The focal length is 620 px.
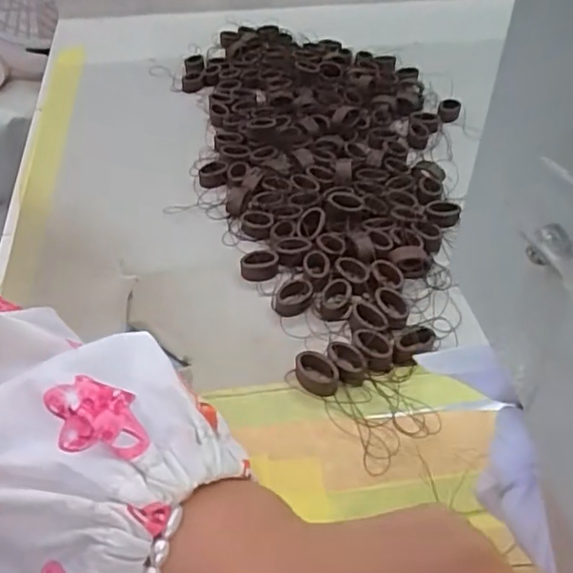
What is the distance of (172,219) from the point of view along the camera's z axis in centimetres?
37.2

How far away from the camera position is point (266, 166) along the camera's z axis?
0.397m

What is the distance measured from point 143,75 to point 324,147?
0.198 meters

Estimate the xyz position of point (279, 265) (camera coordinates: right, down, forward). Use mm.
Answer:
(-4, -12, 329)

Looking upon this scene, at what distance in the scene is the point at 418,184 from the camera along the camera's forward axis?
0.390m

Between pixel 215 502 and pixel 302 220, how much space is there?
0.193m

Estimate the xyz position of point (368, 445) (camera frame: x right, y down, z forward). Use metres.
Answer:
(0.034, 0.066, 0.261)

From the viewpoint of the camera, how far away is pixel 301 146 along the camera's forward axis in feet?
1.352

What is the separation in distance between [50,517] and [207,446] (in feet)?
0.168

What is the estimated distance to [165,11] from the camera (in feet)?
2.103

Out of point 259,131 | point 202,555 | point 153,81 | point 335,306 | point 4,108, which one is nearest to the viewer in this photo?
point 202,555

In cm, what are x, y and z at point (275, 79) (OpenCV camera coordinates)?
(-0.9, -16.6, 48.9)

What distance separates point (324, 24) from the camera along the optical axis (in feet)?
2.182

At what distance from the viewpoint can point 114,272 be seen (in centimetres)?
33.2

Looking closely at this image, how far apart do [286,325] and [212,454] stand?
0.381 feet

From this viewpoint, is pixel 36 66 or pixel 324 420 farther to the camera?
pixel 36 66

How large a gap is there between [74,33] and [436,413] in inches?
19.16

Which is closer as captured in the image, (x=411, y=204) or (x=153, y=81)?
(x=411, y=204)

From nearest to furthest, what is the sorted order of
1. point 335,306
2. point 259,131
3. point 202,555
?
point 202,555
point 335,306
point 259,131

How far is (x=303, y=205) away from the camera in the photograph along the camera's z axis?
36.8 cm

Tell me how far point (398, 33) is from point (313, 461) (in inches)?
23.68

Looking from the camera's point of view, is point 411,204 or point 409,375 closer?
point 409,375

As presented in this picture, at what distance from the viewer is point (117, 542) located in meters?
0.178
